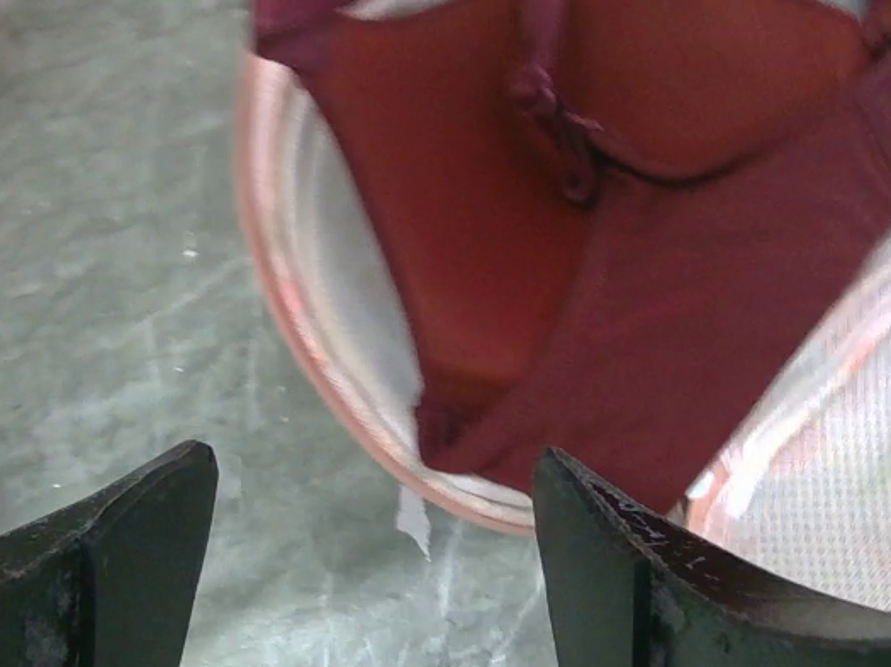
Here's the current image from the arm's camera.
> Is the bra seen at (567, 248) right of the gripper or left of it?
Right.
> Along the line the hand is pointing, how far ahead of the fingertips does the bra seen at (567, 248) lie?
6.0 centimetres.
